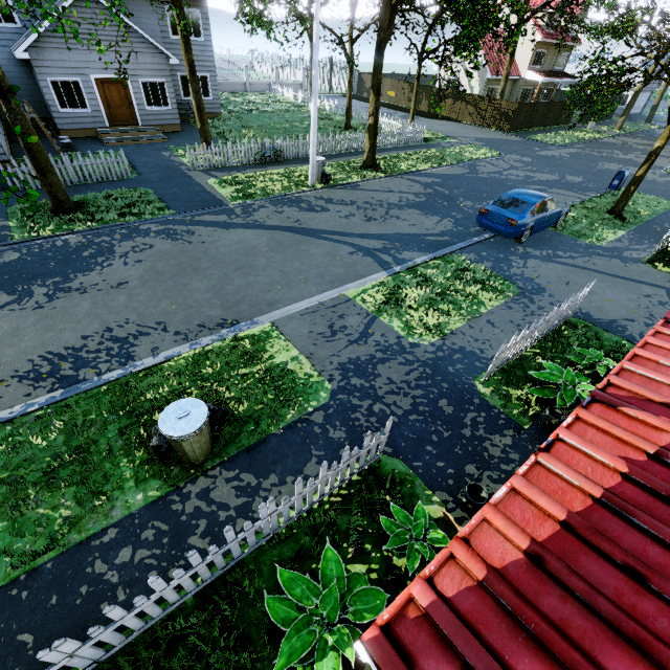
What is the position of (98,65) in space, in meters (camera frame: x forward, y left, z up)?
(16.52, 11.64, 13.29)

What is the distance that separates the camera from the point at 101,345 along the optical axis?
7.10 m

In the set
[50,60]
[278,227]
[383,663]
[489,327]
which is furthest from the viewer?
[50,60]

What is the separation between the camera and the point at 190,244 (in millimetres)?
10594

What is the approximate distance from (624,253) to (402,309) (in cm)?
976

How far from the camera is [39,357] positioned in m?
6.75

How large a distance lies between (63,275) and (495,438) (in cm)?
1097

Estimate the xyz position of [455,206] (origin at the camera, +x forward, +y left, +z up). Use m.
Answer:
(14.84, -5.36, 5.68)

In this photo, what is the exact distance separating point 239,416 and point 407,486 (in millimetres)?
3069

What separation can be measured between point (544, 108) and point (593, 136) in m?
5.20

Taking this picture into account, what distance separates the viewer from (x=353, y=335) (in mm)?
7809

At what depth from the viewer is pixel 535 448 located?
5551mm

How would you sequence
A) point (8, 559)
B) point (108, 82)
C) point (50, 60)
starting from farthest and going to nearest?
1. point (108, 82)
2. point (50, 60)
3. point (8, 559)

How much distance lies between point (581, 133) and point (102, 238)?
39779mm

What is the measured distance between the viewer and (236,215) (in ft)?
41.0

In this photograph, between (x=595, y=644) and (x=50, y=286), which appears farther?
(x=50, y=286)

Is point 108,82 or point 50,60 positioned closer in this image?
point 50,60

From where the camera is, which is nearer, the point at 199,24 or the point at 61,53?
the point at 61,53

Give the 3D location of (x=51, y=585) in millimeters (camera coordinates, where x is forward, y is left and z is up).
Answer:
(4000, 3381, -2994)

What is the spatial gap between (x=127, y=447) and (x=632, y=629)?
6123 mm

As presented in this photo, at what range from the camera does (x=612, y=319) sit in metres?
8.91

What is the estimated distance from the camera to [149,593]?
4.02 meters

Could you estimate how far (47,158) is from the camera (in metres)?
10.4
